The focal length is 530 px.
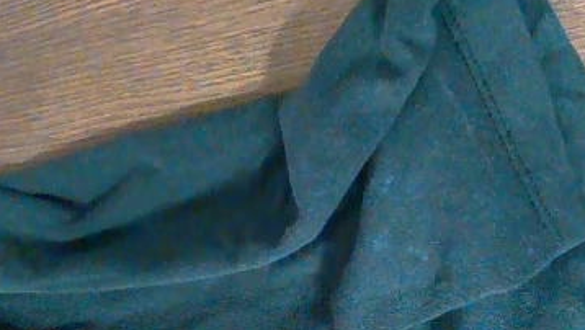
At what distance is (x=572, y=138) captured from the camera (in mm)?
191

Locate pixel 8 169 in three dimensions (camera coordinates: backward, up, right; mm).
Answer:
(-280, -2, -148)

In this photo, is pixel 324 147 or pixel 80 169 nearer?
pixel 324 147

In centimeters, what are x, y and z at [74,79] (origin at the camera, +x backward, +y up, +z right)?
(-26.0, 4.1, -10.5)

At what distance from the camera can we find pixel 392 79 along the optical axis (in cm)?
17.9

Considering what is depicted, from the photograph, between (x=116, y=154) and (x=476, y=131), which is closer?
(x=476, y=131)

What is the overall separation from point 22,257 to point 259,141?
0.134m

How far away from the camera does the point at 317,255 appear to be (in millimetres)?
227

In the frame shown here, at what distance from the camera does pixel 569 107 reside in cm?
19.0

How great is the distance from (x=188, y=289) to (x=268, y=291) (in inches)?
1.47

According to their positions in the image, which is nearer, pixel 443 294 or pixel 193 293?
pixel 443 294

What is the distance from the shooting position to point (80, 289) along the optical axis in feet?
0.832

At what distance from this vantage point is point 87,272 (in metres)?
0.248

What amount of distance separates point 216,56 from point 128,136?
5.7 cm

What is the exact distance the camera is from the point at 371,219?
19.9cm

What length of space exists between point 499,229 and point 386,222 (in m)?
0.041

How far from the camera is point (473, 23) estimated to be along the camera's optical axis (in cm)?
17.9

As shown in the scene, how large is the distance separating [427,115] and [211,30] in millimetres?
103

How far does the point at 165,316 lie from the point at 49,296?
62 millimetres

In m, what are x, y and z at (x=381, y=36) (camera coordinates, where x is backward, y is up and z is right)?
(-0.180, 0.043, 0.030)

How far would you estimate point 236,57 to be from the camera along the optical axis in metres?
0.233
